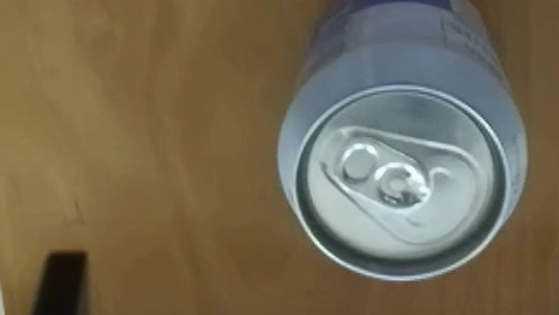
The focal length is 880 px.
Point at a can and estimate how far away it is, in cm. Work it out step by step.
Location: (402, 141)
Endpoints: (280, 175), (508, 88)
Span in the image = √((508 − 280)² + (175 − 88)²) = 244 px
True span ≈ 6.8 cm
Distance = focal length × true span ÷ span in the image = 880 × 6.8 ÷ 244 = 24.5 cm
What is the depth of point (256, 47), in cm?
34.1
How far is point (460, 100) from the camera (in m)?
0.24
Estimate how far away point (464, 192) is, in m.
0.26
